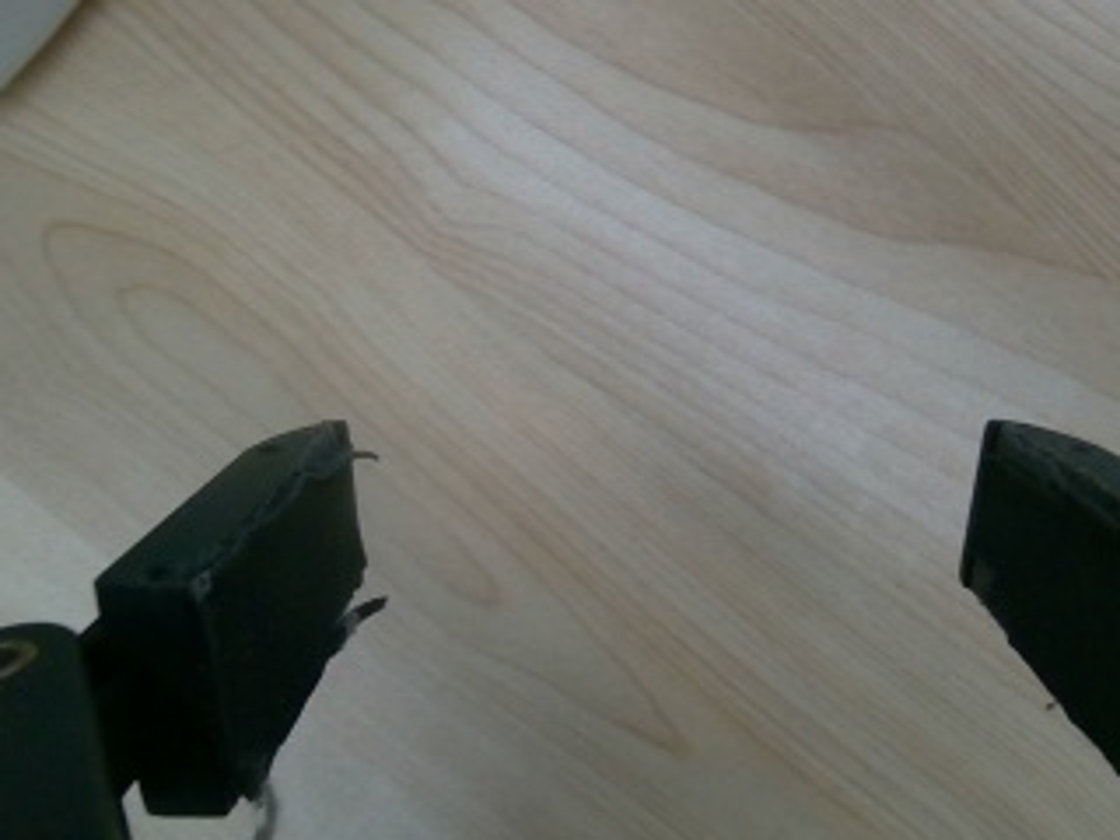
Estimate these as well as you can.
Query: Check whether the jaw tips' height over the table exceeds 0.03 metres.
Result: yes
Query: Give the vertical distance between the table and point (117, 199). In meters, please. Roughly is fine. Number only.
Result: 0.00
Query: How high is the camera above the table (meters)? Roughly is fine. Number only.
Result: 0.16
